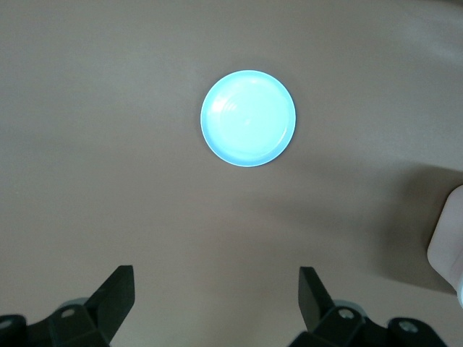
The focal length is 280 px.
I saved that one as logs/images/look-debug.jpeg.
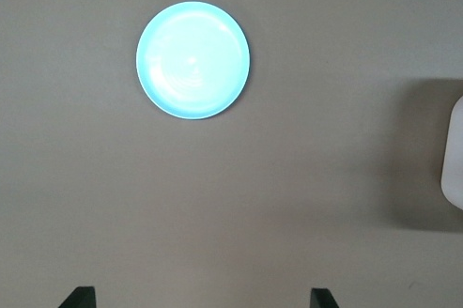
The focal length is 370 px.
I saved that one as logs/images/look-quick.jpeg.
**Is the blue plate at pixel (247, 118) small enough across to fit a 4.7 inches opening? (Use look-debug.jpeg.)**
no

